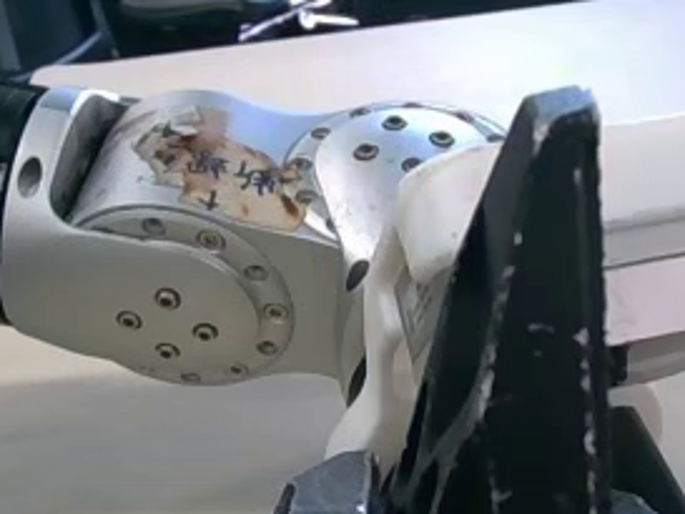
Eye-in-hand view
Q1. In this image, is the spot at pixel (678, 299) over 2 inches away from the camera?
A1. Yes

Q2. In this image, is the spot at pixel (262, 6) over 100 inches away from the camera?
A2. No

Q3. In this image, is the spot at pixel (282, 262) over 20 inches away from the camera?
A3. No

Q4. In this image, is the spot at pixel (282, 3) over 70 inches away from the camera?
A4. No

